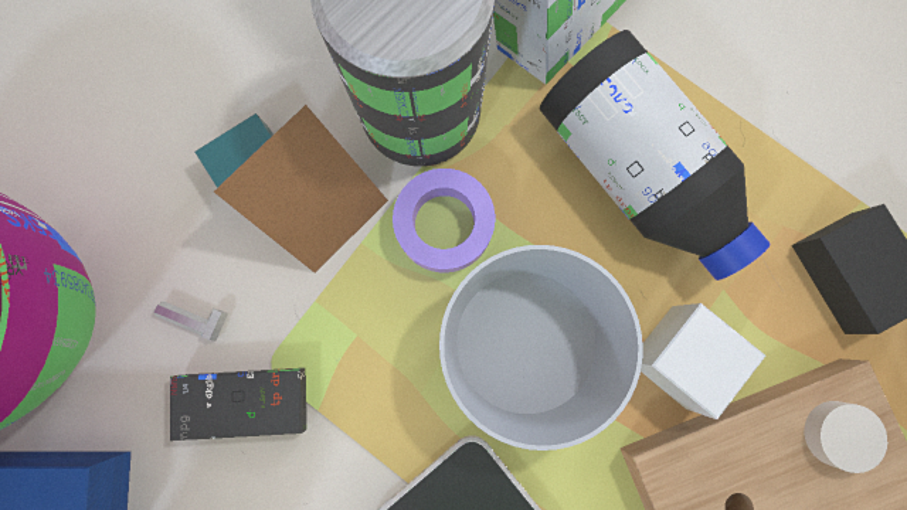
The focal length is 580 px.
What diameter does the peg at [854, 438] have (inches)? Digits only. 1.2
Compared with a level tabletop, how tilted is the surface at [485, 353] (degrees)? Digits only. 0
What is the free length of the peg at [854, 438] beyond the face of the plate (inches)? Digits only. 0.5
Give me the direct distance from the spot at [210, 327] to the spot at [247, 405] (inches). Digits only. 1.8
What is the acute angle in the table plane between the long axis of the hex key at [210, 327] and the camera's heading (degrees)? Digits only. 68
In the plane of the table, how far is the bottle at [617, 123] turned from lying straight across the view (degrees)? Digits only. 52
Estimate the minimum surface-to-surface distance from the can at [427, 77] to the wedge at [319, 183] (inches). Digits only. 0.6
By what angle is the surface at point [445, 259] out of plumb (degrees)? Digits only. 89
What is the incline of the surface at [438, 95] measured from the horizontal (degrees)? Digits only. 90
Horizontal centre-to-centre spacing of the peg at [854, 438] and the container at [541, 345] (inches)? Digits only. 6.0
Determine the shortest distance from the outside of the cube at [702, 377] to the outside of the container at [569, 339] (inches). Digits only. 0.4
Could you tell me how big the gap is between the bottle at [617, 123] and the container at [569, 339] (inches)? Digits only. 1.4
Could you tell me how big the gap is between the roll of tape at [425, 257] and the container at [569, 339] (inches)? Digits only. 0.4
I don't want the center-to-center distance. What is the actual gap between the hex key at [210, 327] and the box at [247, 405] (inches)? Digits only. 0.6
